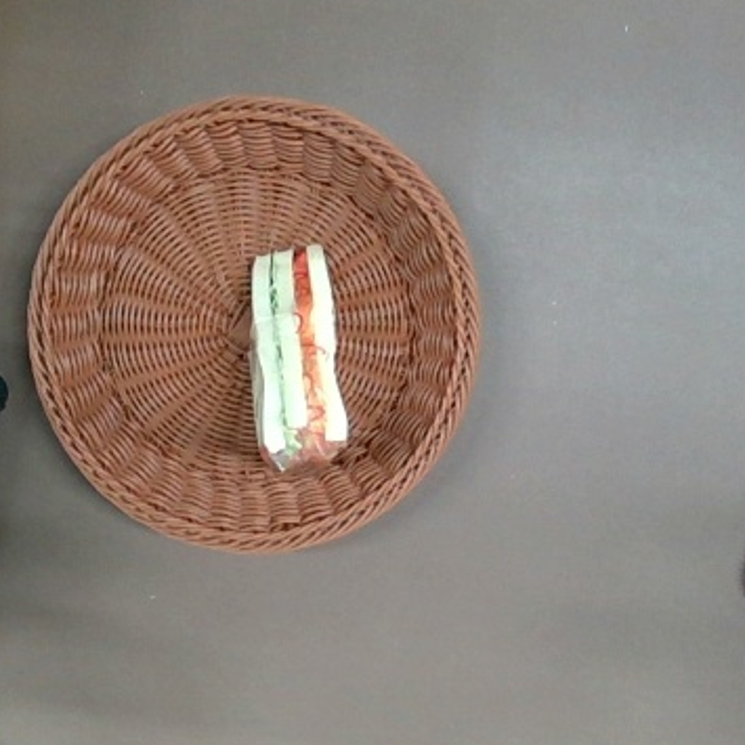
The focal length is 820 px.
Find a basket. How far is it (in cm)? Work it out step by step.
Position in the image: (139, 292)
Edges: (217, 546), (291, 100)
Size in pixels = √((291 - 217)² + (546 - 100)²) = 452 px
Real size ≈ 28.7 cm
Distance from the camera = focal length × real size / size in pixels = 820 × 28.7 / 452 = 52.1 cm
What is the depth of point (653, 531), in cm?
60.1
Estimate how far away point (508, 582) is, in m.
0.61
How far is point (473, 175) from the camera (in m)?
0.55
